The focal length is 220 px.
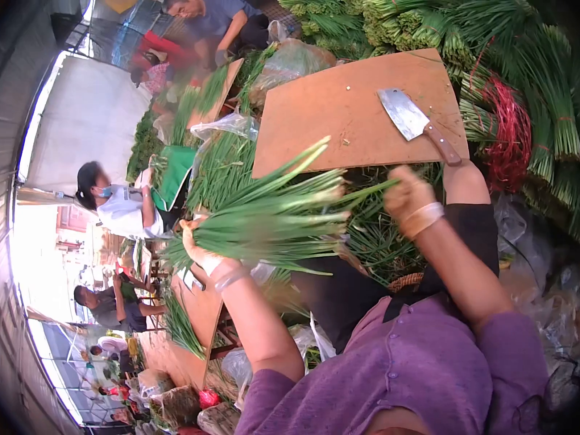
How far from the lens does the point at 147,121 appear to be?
2.415 metres

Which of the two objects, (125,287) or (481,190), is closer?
(481,190)

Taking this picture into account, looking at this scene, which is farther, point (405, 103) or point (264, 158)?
point (264, 158)

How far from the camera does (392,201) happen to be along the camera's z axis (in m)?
0.344

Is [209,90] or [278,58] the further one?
[209,90]

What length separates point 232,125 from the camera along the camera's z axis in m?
0.973

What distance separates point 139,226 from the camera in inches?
40.29

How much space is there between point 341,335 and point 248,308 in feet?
0.884

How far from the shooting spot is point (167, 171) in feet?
3.854

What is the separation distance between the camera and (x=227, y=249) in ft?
1.192

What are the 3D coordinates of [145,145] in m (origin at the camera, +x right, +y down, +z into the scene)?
(-1.916, -0.940, 2.378)

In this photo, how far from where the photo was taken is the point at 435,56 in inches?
16.39

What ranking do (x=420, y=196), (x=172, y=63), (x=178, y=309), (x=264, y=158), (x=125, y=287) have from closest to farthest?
(x=420, y=196)
(x=264, y=158)
(x=178, y=309)
(x=125, y=287)
(x=172, y=63)

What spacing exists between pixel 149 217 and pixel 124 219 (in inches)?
5.97

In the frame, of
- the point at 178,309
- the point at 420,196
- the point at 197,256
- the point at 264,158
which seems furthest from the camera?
the point at 178,309

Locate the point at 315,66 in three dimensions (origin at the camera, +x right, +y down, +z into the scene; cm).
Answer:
(13.4, -78.9, 96.4)

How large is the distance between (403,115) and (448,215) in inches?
10.71

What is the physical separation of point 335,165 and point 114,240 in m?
3.549

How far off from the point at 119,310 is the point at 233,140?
1.685m

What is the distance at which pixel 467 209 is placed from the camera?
1.247 feet

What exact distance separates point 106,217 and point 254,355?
3.674 feet

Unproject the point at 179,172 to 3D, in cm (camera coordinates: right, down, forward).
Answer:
(-66.9, -26.8, 121.6)

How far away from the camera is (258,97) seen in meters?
1.071
